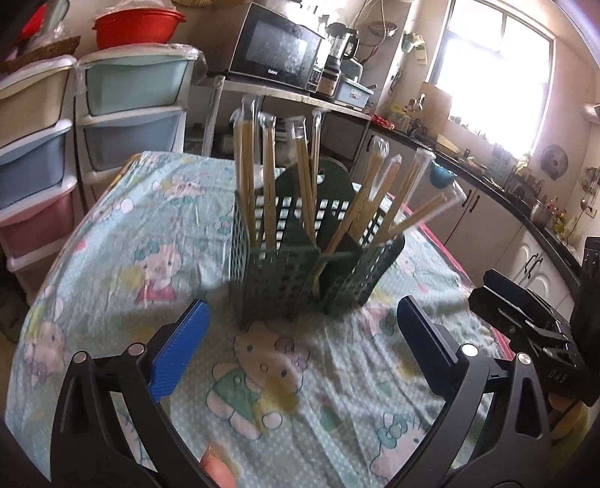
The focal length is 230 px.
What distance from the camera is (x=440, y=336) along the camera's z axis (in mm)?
73

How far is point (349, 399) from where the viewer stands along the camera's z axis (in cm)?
18.7

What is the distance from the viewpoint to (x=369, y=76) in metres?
1.447

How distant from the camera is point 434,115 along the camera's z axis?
4.849 ft

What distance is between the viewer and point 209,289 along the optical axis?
0.251 metres

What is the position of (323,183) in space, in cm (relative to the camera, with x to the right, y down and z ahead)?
(2.6, -6.0, 24.4)

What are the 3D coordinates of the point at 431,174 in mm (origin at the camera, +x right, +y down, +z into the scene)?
(823, -405, 1229)

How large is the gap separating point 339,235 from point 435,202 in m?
0.109

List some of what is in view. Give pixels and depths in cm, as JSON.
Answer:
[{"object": "pale blue cartoon-print cloth", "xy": [255, 379], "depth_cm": 18.5}, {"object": "green utensil holder", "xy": [300, 270], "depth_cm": 20.6}]

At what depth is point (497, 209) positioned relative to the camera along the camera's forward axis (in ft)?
3.449

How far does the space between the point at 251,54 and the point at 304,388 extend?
0.818m

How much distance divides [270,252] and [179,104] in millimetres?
619

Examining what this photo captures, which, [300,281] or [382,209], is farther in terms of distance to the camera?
[382,209]

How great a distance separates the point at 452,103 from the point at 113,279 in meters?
2.319

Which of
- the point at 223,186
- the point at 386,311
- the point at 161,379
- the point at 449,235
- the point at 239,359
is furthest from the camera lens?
the point at 449,235

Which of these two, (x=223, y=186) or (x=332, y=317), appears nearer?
(x=332, y=317)

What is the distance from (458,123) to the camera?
1436 mm

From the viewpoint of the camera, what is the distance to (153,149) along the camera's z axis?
529mm
